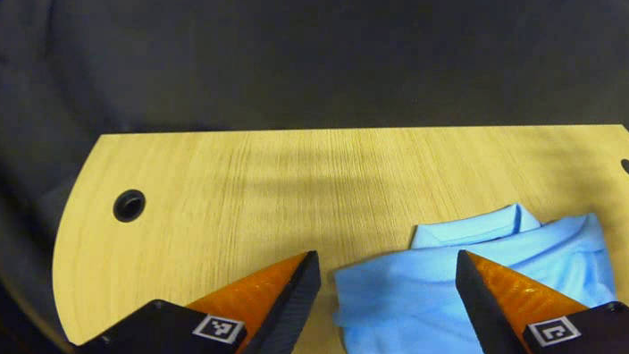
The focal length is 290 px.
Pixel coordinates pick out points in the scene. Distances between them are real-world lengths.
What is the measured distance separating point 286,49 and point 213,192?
0.701ft

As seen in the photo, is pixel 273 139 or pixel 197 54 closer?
pixel 197 54

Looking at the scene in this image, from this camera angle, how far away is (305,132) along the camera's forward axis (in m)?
0.403

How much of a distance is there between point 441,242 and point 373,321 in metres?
0.120

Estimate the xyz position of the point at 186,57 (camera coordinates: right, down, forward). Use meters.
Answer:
(-0.151, -0.138, 0.269)

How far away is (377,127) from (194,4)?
0.967ft

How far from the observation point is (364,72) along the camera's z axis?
0.283 m

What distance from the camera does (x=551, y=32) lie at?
7.32 inches

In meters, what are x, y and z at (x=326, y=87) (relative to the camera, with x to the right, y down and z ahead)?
(0.011, -0.115, 0.310)

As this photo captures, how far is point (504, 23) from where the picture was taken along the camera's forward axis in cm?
19.3

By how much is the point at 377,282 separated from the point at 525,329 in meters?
0.197

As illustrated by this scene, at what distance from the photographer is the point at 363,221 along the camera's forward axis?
31.5cm

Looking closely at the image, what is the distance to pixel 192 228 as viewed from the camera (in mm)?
319

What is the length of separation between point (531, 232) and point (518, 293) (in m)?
0.238

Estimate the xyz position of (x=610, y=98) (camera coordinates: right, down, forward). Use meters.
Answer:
(0.483, -0.132, 0.263)

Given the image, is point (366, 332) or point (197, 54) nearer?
point (366, 332)

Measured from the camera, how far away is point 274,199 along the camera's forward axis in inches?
13.50

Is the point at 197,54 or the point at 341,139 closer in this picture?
the point at 197,54

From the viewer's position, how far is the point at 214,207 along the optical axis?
338mm

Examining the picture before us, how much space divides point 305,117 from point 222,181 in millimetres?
145

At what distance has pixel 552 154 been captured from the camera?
0.344m
